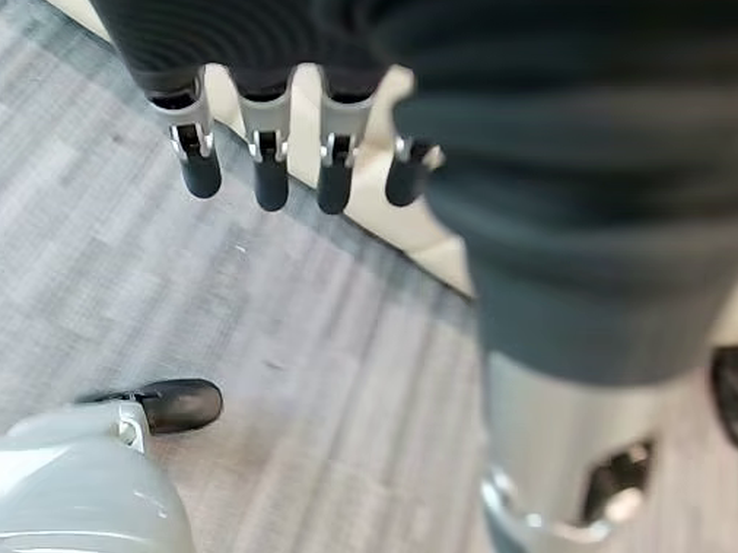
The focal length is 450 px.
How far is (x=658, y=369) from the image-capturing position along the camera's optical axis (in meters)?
0.074

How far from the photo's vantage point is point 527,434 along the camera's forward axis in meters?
0.092

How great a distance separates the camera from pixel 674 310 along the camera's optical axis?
66 mm

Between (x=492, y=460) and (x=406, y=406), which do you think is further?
(x=406, y=406)

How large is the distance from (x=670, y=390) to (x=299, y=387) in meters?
0.635

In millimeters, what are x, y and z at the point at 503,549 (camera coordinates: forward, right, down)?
(133, 38, 78)

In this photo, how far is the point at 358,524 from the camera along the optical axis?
693 mm

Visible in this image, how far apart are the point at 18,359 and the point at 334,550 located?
0.493 metres

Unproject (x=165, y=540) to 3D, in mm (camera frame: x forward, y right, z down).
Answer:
(231, -105, 137)

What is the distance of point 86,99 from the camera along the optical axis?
612 mm

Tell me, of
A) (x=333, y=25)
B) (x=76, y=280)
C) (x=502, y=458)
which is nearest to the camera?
(x=333, y=25)

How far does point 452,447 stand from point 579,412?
2.681 ft

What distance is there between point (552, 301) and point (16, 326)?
636 mm

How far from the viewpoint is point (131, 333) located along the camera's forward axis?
574 mm

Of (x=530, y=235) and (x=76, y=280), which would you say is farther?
(x=76, y=280)

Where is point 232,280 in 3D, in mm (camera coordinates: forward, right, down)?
(652, -199, 6)

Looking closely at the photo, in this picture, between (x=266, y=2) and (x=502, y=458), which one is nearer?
(x=266, y=2)

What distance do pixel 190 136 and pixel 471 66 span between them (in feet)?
0.388

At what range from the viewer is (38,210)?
0.555m

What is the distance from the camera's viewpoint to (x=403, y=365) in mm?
805

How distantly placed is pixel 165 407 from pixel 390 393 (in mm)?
368

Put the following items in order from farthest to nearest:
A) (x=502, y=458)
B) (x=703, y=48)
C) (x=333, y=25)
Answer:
(x=502, y=458) → (x=333, y=25) → (x=703, y=48)

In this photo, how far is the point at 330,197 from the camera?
21.0 cm
